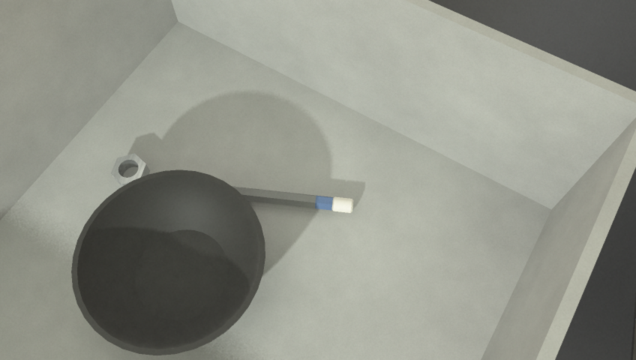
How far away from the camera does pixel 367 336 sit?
1.089 ft

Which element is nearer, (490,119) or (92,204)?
(490,119)

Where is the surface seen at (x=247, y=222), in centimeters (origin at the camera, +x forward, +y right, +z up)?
(33.4, -4.0, -2.4)

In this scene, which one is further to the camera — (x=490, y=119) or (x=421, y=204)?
(x=421, y=204)

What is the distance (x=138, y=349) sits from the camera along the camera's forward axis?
29.4 cm

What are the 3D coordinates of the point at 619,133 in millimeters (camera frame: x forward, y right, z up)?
(280, 144, 22)

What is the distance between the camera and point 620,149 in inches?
10.30

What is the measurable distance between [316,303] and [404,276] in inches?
2.14

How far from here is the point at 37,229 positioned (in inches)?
14.20

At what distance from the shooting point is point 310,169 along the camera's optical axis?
1.238 ft

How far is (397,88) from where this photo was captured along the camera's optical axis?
13.73 inches

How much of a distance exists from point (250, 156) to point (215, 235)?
0.195 ft

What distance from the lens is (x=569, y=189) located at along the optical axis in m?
0.337

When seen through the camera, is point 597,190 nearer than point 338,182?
Yes

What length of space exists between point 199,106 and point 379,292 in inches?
6.80

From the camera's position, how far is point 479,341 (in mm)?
330

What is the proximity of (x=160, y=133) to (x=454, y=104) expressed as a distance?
19.0 cm
